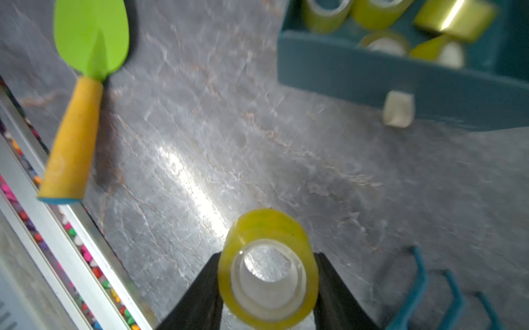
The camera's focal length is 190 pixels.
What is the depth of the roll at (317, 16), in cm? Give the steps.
Actual span ≈ 3.8 cm
Edge pixels: (302, 16), (346, 16)
Span in pixels = 346 - 302 = 44 px
Distance = focal length * actual span / span in pixels = 190 * 3.8 / 44 = 16.4 cm
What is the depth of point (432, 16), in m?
0.14
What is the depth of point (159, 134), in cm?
17.4
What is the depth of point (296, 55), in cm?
12.1
